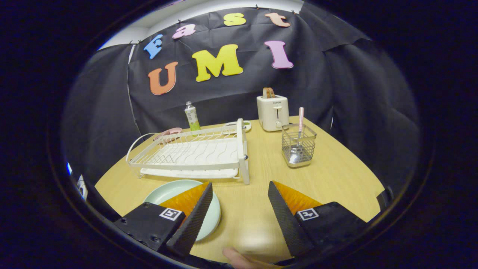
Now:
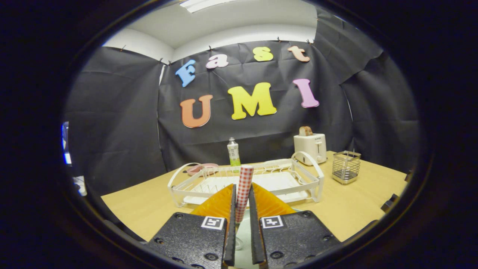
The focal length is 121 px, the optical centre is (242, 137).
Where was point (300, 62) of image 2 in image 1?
[278, 26]
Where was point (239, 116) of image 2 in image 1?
[203, 78]
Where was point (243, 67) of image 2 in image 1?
[210, 32]
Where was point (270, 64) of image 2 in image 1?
[241, 27]
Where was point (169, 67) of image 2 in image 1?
[139, 45]
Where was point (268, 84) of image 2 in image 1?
[235, 46]
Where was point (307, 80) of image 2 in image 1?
[281, 43]
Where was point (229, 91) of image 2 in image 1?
[193, 55]
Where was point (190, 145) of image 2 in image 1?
[159, 112]
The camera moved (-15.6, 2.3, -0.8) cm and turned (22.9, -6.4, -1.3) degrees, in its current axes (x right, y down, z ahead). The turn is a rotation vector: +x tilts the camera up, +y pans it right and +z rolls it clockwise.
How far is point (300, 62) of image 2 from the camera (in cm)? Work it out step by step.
In image 1: (278, 26)
Lens distortion: too large to triangulate
Depth ≈ 79.5 cm
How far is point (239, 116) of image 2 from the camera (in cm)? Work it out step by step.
In image 1: (203, 78)
Lens distortion: too large to triangulate
Depth ≈ 86.0 cm
